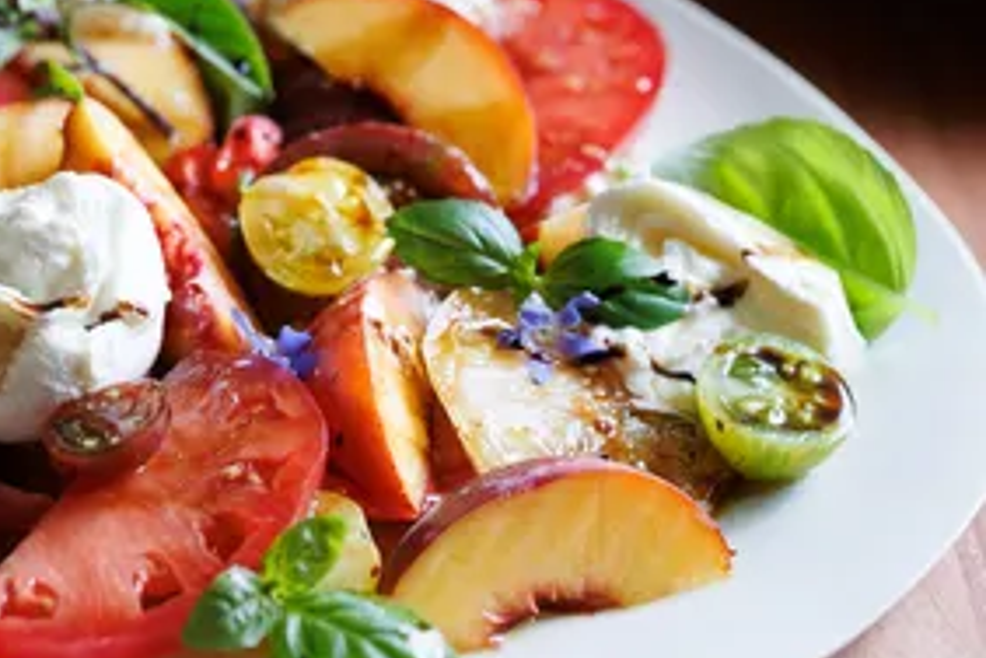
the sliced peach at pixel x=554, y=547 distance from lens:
74.1 centimeters.
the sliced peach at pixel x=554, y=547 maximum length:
5.9 centimeters.
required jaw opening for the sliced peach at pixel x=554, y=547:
2.7 centimeters.
